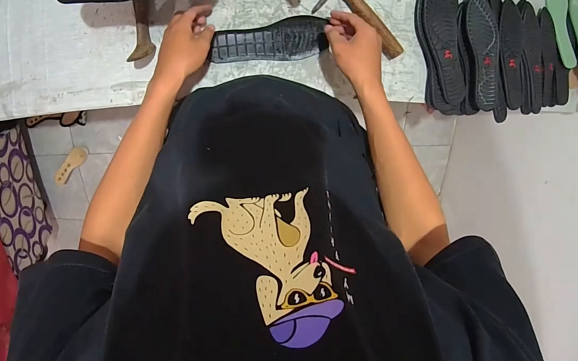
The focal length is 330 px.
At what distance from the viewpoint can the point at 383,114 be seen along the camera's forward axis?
1.443ft

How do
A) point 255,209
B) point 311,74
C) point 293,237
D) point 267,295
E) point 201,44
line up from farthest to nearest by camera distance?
1. point 311,74
2. point 201,44
3. point 255,209
4. point 293,237
5. point 267,295

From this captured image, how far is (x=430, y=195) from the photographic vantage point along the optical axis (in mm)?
407

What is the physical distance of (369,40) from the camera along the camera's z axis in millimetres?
443

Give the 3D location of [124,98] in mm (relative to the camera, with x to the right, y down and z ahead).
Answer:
(-312, -155, 552)

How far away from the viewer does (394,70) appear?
59.6cm

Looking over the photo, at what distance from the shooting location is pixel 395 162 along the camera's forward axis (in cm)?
42.4

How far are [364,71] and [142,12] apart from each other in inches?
15.41

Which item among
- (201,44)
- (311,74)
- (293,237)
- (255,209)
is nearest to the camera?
(293,237)

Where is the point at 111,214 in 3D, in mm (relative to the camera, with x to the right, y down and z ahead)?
(-207, 43, 341)

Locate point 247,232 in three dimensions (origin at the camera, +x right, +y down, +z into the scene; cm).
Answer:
(-3.3, 4.1, 25.6)

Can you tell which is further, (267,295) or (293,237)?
(293,237)

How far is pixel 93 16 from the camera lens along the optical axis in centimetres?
46.8

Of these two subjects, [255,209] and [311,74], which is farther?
[311,74]

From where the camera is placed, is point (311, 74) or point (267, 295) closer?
point (267, 295)

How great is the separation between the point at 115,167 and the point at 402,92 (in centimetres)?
54.3

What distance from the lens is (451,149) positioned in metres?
1.537

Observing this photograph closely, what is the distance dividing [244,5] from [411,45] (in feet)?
1.086

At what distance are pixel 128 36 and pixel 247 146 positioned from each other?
1.248ft

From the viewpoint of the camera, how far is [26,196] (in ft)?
3.625

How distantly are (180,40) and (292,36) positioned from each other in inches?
8.66

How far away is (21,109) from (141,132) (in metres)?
0.428

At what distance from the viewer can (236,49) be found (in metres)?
0.541
